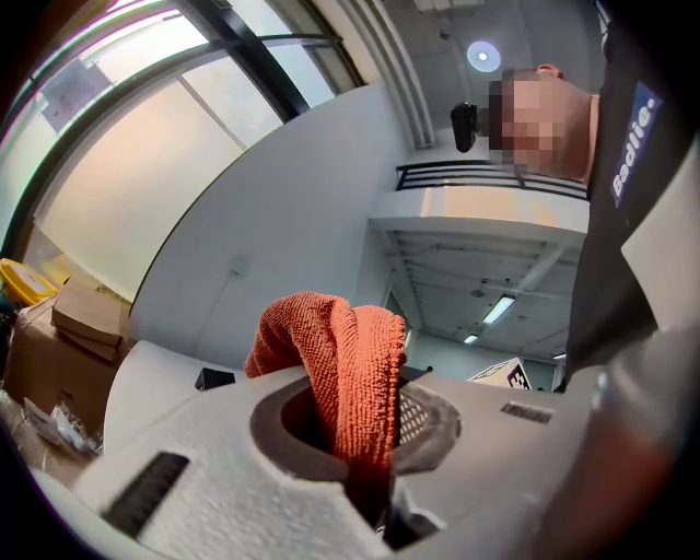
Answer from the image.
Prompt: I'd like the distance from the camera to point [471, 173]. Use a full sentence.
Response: Along the camera's viewing axis, point [471, 173] is 1.55 meters out.

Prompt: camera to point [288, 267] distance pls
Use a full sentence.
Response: The camera's distance to point [288, 267] comes out to 1.02 meters.

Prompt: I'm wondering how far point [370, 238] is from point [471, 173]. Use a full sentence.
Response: The Euclidean distance from point [471, 173] to point [370, 238] measures 1.56 meters.

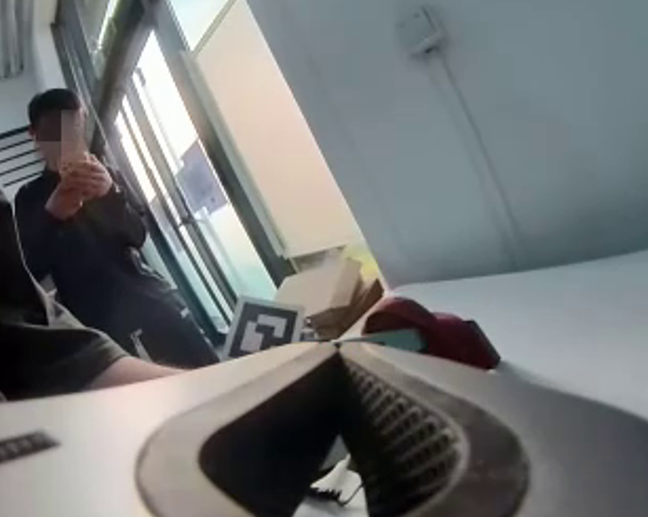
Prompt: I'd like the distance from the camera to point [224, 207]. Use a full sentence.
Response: Along the camera's viewing axis, point [224, 207] is 1.84 meters out.

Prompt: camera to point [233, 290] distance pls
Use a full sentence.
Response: The camera's distance to point [233, 290] comes out to 2.30 meters.

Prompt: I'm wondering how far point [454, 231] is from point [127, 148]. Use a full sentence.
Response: The Euclidean distance from point [127, 148] to point [454, 231] measures 2.78 meters.

